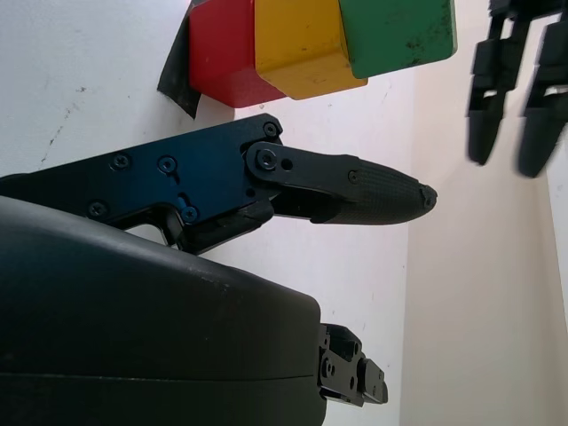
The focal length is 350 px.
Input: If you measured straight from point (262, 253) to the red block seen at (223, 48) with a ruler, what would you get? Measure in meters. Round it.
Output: About 0.15 m apart.
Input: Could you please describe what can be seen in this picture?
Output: Black mechanical fingers, which look like parts of a robotic hand, reach across a pale surface. Near the top, a red, a yellow and a green block sit side by side in a row. A beige area runs along the right side, where more dark finger parts appear out of focus.
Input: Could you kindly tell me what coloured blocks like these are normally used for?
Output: They are normally used for stacking, building or sorting.
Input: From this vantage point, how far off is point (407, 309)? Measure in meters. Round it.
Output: Looks like 0.54 m.
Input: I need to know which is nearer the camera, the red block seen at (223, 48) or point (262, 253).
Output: It's the red block seen at (223, 48).
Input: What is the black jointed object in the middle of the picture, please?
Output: A mechanical finger
